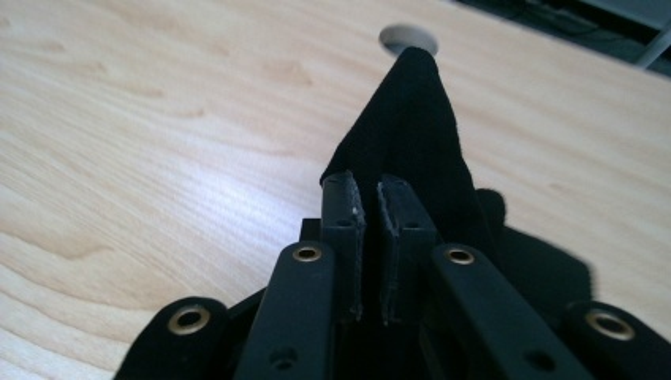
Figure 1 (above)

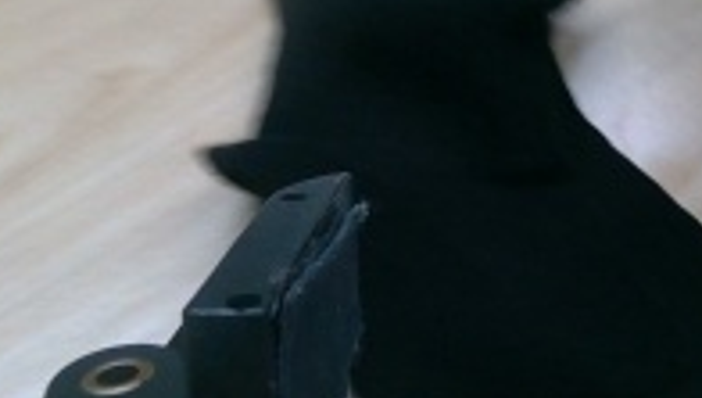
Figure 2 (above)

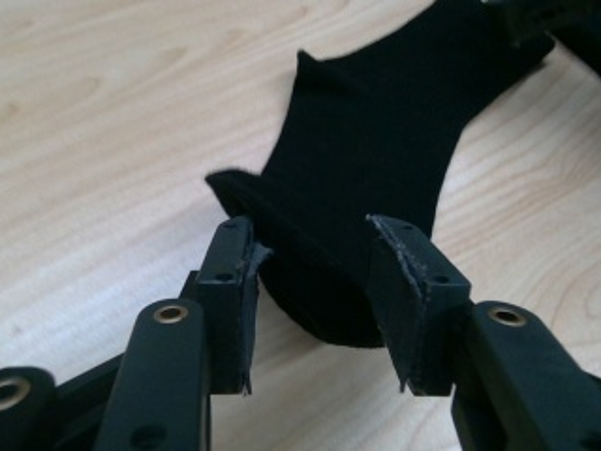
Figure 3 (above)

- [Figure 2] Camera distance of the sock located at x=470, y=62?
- around 19.9 centimetres
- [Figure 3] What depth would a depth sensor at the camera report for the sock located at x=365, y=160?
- around 20.1 centimetres
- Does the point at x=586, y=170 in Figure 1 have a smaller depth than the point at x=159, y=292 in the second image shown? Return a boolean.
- false
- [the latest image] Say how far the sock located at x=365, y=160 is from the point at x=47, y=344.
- around 15.7 centimetres
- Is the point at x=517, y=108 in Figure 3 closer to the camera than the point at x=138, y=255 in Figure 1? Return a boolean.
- false
